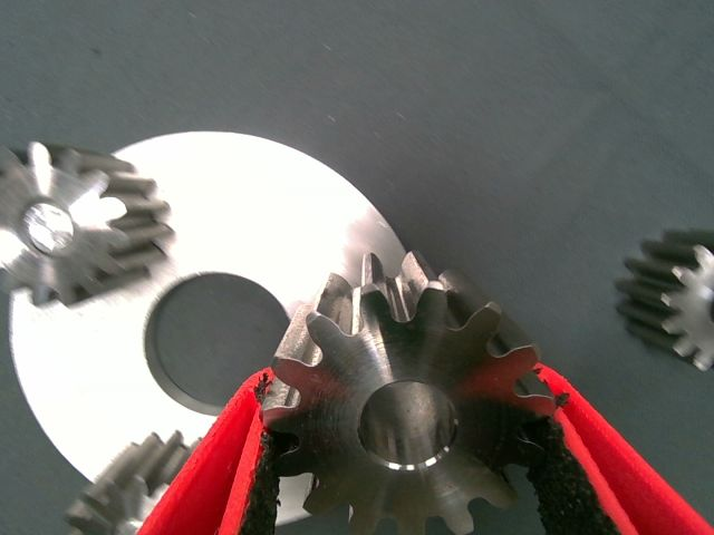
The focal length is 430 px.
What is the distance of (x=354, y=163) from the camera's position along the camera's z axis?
14.2cm

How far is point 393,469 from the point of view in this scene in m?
0.074

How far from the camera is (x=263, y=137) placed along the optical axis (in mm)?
140

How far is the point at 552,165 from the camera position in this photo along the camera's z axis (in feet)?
0.473

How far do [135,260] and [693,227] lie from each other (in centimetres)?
18.2

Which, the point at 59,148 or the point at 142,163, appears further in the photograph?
the point at 142,163

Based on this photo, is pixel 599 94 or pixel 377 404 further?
pixel 599 94

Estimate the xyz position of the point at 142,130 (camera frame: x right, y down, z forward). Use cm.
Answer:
(-7.2, -4.3, 13.8)

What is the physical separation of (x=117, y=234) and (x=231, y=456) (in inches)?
2.74

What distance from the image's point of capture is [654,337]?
14.2 cm

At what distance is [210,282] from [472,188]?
9.3 cm

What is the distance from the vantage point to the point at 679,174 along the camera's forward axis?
14.6cm

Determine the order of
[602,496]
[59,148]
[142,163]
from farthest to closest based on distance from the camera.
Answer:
[142,163], [59,148], [602,496]

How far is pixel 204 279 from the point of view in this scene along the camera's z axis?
0.466ft

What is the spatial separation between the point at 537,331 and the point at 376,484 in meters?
0.098

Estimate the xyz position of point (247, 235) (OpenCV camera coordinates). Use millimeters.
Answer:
(-37, -8, 137)

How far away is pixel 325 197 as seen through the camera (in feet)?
0.448
